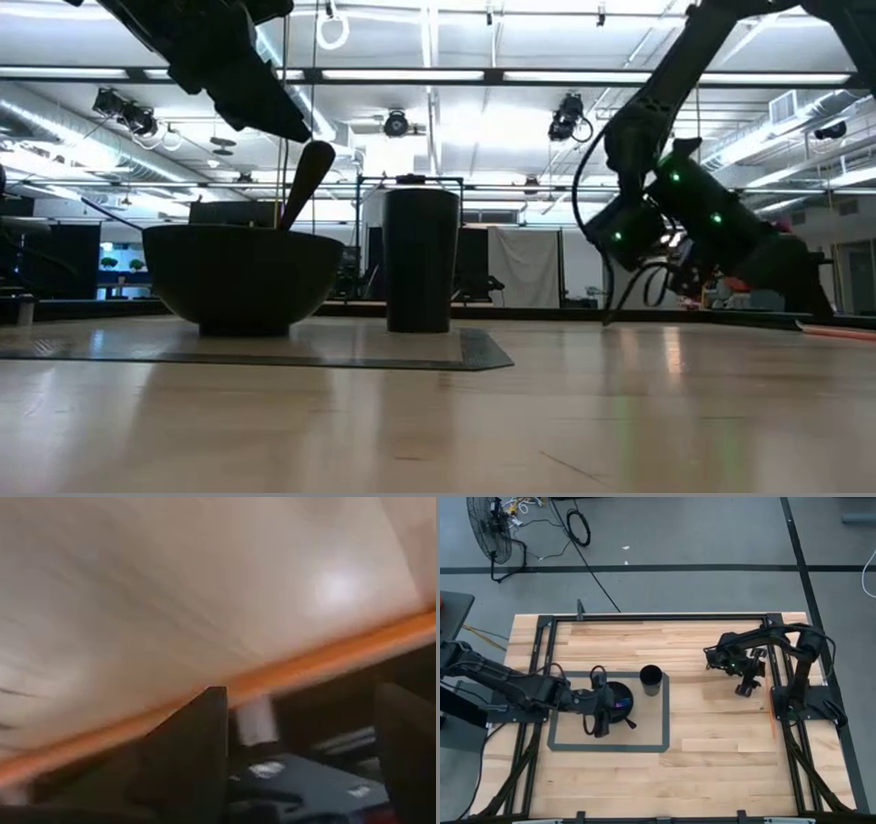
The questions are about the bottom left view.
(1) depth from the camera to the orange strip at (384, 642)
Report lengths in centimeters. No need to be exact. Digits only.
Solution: 14
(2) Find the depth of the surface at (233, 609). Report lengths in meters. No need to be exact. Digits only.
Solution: 0.12
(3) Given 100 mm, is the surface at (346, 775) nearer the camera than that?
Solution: no
